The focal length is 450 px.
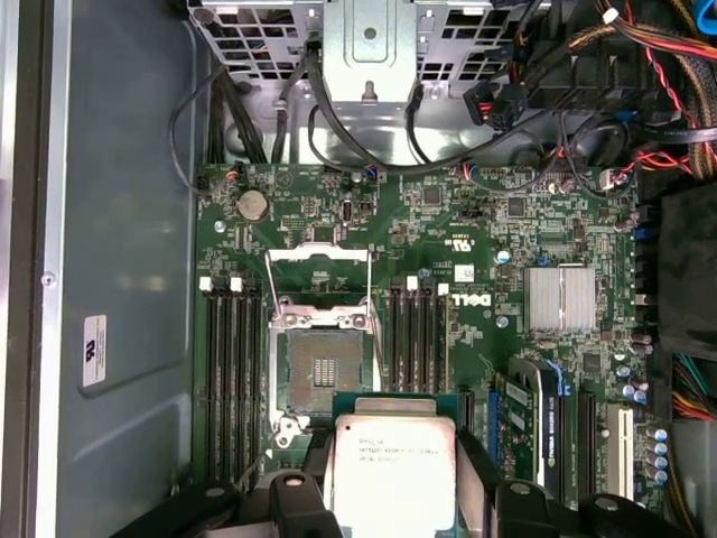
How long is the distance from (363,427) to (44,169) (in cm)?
14.5

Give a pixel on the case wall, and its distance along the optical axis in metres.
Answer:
[123,225], 0.216 metres

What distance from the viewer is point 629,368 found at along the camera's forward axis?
0.978ft

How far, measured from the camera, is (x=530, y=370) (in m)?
0.245

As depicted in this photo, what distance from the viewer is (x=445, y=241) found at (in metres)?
0.305

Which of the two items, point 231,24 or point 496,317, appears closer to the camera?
point 231,24

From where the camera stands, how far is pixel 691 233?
251 millimetres

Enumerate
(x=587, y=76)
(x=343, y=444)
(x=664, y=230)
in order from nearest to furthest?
(x=343, y=444) → (x=587, y=76) → (x=664, y=230)

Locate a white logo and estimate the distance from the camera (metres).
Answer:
[471, 300], 0.303 metres

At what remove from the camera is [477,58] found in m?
0.283

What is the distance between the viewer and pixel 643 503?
0.972 feet

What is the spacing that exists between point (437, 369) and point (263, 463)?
134 millimetres

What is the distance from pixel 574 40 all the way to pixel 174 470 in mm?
340

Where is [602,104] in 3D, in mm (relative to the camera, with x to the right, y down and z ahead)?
(141, -99, 253)

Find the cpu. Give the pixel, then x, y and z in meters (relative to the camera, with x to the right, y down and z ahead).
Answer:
(394, 478), at (0.013, 0.067, 0.148)

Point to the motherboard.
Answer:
(494,225)

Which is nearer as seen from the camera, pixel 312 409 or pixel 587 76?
pixel 587 76

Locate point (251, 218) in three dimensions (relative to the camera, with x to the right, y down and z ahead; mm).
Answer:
(-71, -40, 301)

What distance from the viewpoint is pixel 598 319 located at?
301 millimetres

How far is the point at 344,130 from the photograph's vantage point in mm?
248

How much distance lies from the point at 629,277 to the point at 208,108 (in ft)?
1.051
